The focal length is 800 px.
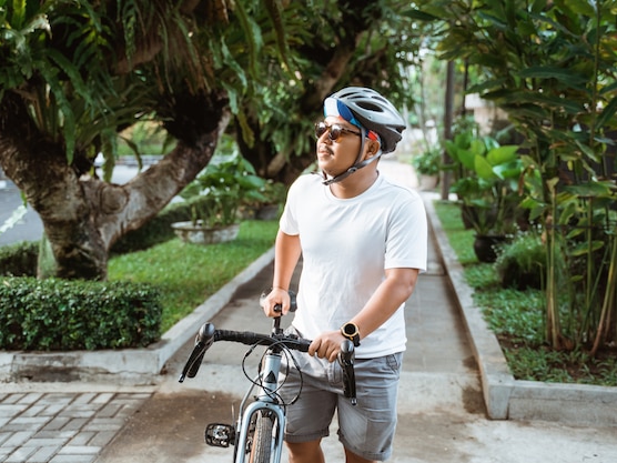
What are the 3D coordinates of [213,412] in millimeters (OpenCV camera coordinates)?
(-613, 1170, 5158)

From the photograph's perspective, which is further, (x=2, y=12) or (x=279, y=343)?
(x=2, y=12)

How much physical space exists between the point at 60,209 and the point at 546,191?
397 centimetres

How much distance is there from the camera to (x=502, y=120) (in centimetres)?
1851

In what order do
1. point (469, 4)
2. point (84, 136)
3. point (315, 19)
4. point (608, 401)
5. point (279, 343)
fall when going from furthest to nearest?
point (315, 19), point (84, 136), point (469, 4), point (608, 401), point (279, 343)

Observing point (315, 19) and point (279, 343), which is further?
point (315, 19)

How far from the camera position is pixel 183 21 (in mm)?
6340

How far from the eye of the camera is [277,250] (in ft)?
10.4

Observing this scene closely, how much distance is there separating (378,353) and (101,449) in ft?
7.48

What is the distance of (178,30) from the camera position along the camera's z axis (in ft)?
21.2

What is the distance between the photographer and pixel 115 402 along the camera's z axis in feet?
17.3

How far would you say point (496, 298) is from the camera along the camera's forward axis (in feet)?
26.7

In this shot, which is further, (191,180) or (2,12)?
(191,180)

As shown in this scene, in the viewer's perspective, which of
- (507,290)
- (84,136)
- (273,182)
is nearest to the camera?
(84,136)

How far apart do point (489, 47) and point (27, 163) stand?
12.5ft

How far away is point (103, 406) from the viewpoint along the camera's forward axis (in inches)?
204

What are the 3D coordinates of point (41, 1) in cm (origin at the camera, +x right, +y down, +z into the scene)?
(-199, -171, 595)

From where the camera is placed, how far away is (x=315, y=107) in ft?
47.6

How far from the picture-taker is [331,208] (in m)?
2.85

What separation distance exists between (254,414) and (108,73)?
4515 millimetres

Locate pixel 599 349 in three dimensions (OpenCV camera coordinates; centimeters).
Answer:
(214, 86, 581)

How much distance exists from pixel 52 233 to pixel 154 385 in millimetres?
2062

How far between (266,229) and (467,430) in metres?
10.5
